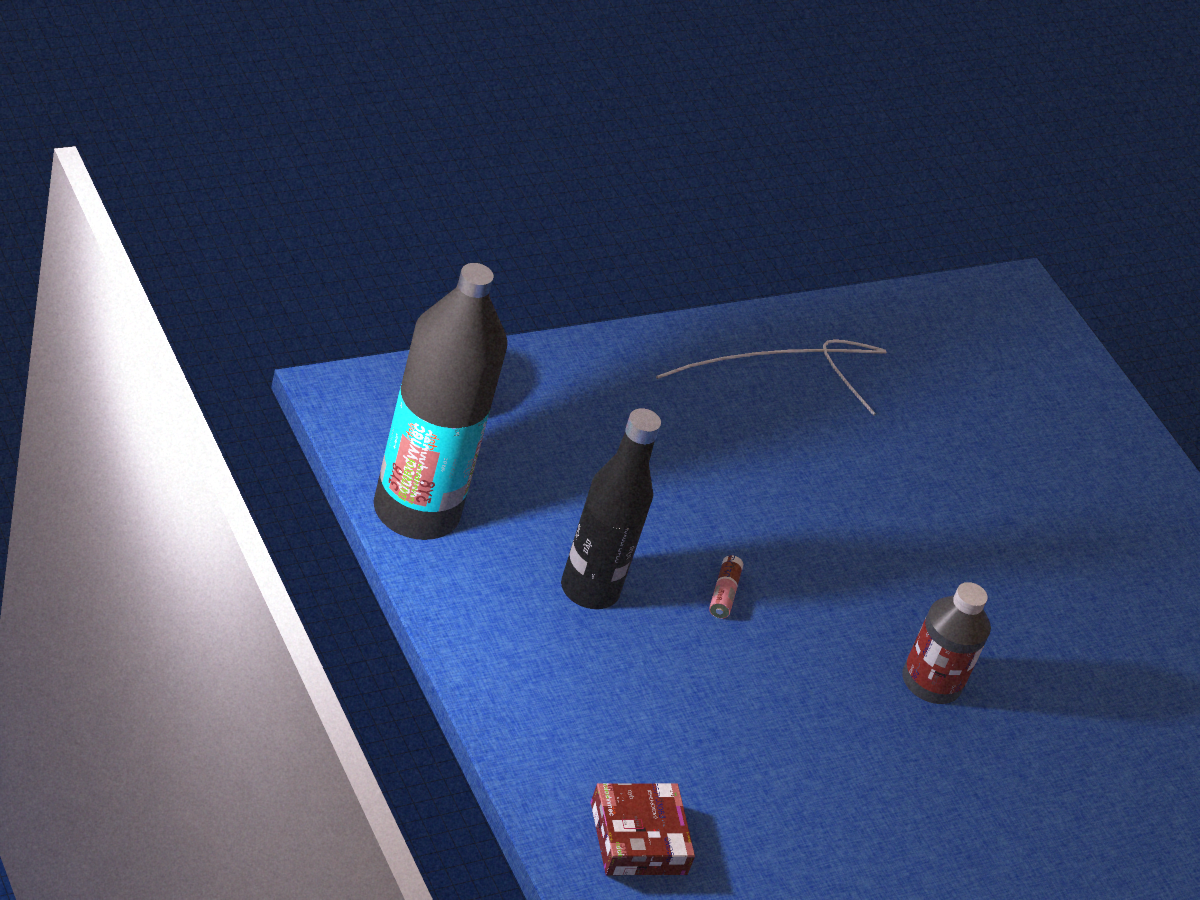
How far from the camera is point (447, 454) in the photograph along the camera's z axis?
2689 mm

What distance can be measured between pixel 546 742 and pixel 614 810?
0.370 ft

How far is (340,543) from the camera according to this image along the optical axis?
3631mm

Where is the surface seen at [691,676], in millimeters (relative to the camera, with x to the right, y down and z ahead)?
(88, 218, 2720)

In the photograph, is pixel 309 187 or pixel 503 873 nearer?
pixel 503 873

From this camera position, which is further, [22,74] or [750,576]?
[22,74]

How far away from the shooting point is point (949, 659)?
2722 millimetres

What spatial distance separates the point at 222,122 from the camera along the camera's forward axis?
13.710 ft

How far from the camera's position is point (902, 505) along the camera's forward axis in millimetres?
2959

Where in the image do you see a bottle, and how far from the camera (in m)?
(613, 518), 2.668 m

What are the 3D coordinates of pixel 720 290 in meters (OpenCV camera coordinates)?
(0.177, -0.234, 4.160)

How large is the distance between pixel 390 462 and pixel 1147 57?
2513 mm

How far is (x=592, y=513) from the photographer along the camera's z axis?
8.793 feet

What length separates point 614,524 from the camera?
105.22 inches

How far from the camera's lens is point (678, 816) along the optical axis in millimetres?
2555

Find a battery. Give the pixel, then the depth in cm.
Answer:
[726, 586], 278.7 cm

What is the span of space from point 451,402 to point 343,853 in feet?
1.94

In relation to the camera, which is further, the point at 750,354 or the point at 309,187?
the point at 309,187

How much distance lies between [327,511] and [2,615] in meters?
0.73
